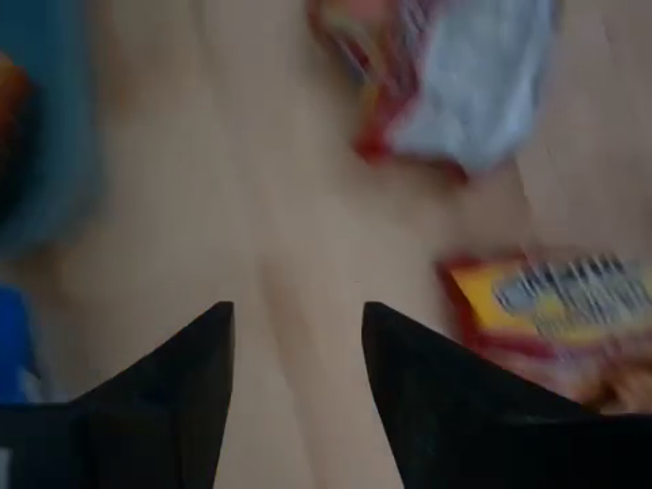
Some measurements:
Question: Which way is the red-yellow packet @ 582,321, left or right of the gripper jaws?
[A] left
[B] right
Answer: [B] right

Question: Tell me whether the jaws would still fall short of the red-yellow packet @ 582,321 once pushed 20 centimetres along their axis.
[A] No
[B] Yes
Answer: [A] No

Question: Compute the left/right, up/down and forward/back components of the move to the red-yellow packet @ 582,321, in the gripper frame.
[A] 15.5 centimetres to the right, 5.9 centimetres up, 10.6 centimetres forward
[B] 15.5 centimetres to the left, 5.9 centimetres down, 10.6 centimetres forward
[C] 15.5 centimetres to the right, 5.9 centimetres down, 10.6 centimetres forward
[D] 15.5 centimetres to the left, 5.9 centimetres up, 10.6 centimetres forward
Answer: [C] 15.5 centimetres to the right, 5.9 centimetres down, 10.6 centimetres forward

